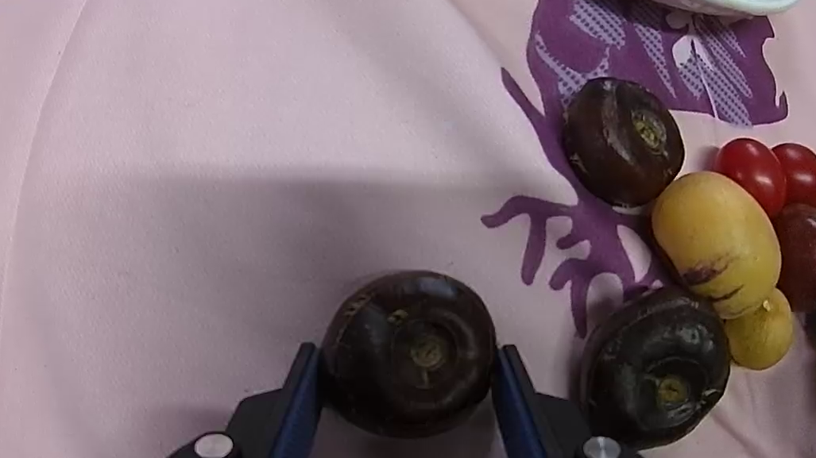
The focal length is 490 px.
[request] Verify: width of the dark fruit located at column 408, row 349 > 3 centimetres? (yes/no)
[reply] Yes.
